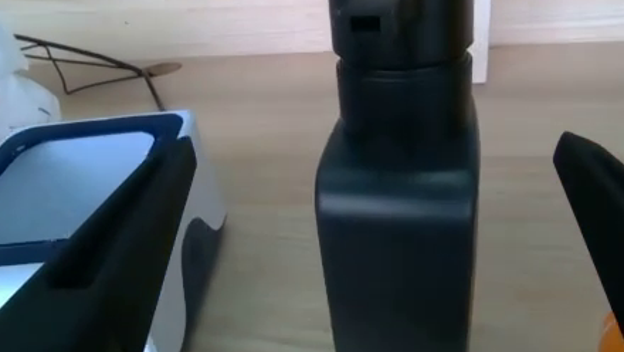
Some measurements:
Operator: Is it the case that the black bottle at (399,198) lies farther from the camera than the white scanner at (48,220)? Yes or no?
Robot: No
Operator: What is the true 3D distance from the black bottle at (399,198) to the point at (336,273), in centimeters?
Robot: 2.4 centimeters
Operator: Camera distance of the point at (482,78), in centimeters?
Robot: 38.7 centimeters
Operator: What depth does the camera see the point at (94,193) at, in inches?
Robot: 7.8 inches
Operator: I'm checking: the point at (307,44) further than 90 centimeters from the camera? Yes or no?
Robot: No
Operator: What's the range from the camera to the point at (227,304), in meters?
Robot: 0.220 meters
